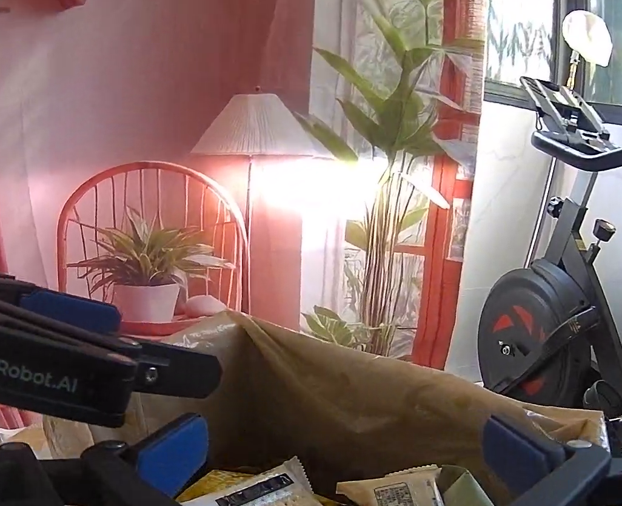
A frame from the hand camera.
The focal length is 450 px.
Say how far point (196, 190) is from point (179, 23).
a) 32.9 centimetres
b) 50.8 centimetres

a) 32.9 centimetres

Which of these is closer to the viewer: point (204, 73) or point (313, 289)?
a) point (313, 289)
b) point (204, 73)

b) point (204, 73)

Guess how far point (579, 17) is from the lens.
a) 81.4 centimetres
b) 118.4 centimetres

b) 118.4 centimetres

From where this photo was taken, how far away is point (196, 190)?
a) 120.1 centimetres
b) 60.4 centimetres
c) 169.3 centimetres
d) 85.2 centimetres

d) 85.2 centimetres

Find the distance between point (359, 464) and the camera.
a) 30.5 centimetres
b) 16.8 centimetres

a) 30.5 centimetres

